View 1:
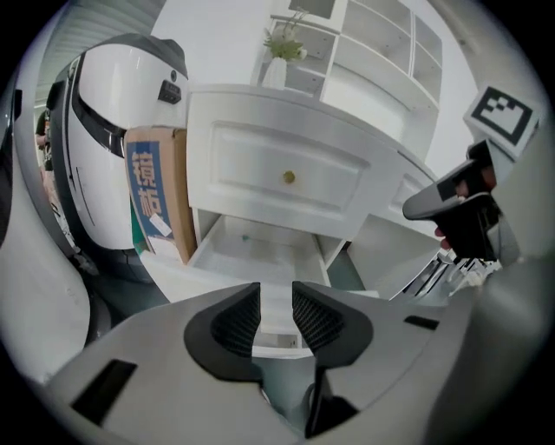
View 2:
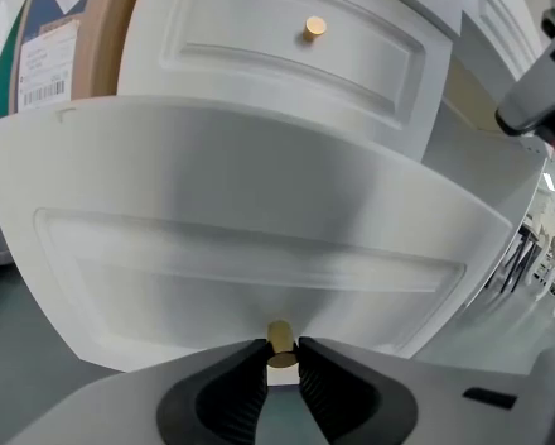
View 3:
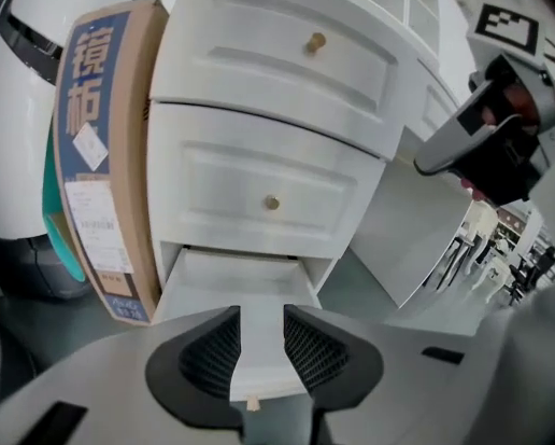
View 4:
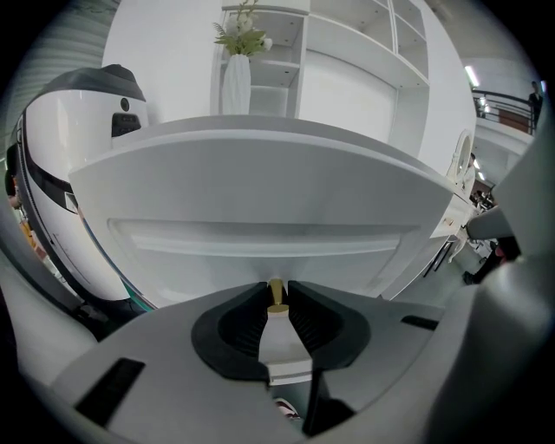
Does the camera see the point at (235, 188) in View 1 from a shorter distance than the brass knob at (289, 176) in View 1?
no

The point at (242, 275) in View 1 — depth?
It's roughly 37.4 cm from the lens.

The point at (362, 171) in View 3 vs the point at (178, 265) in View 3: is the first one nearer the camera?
yes

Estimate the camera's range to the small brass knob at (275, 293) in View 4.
It's about 9.8 cm away.

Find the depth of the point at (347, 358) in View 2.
Its depth is about 6.8 cm.

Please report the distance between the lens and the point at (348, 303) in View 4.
Looks like 5.7 cm.

